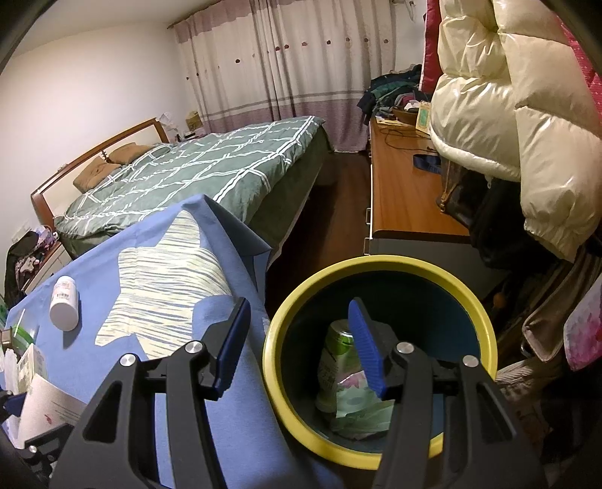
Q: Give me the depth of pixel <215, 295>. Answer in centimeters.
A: about 20.6 cm
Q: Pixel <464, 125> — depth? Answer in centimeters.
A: about 19.6 cm
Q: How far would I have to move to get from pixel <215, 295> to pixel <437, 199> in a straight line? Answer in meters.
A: about 0.605 m
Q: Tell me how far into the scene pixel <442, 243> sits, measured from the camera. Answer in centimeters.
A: about 46.0 cm
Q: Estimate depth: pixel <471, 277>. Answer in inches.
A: about 18.8 in
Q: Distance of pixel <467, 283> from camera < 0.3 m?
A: no
